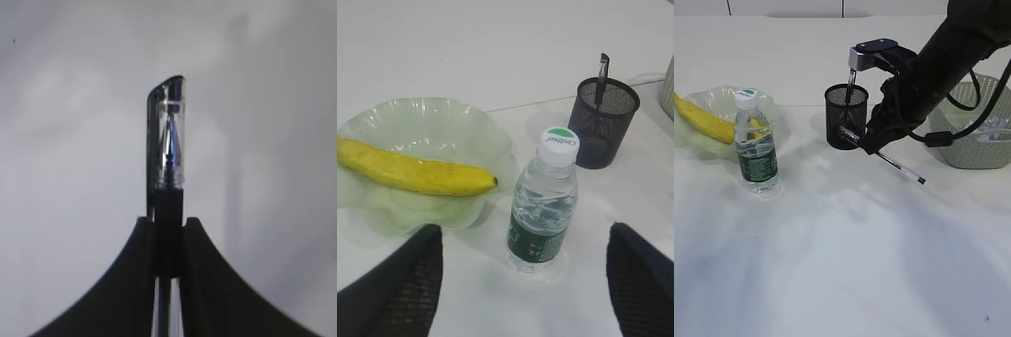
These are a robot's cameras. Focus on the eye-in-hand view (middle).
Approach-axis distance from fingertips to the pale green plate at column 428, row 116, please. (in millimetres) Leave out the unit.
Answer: 373
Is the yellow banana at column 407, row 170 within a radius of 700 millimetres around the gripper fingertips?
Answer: Yes
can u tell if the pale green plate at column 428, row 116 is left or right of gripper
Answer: left
